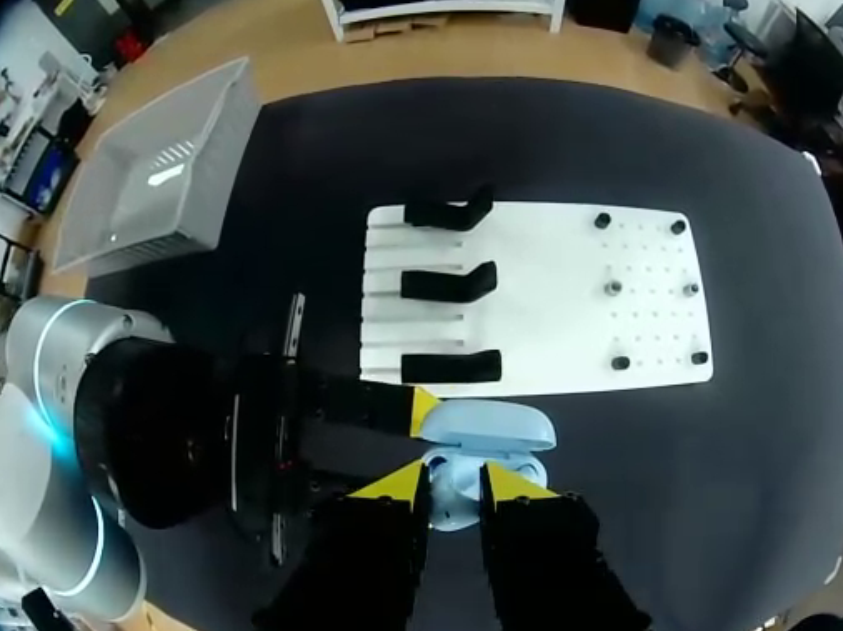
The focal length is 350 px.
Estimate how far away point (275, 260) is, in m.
0.281
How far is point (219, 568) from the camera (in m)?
0.232
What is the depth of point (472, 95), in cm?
31.1
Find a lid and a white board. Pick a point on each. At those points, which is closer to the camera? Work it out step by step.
Lid: pixel (487, 425), depth ≈ 11.6 cm
White board: pixel (558, 328), depth ≈ 26.5 cm
Comparison: 11.6 < 26.5
Answer: lid
